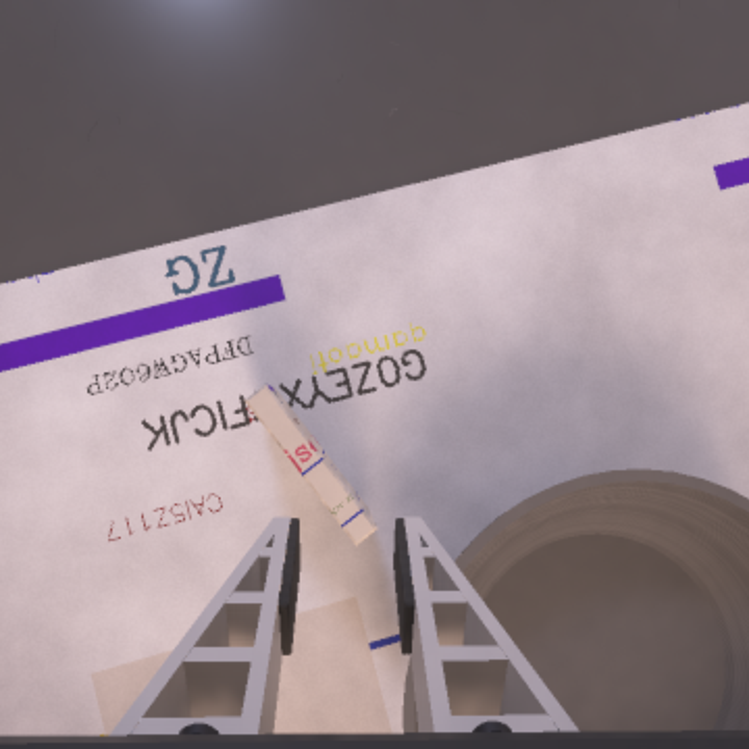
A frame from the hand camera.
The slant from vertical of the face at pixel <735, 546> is 38 degrees.
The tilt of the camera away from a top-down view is 6 degrees.
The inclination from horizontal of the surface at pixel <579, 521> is 45 degrees.
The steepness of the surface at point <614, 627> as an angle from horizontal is 0 degrees.
